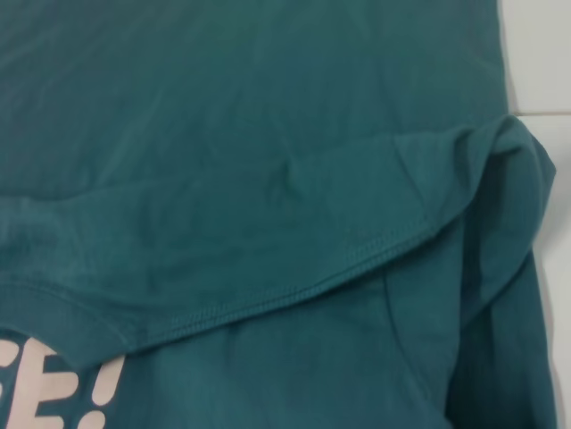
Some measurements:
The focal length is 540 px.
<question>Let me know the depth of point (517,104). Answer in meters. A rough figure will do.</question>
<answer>about 0.30m</answer>
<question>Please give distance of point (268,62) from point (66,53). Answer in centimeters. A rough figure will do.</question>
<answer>about 18cm</answer>
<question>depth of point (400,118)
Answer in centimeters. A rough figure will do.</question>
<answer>about 31cm</answer>
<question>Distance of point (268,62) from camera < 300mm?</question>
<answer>no</answer>
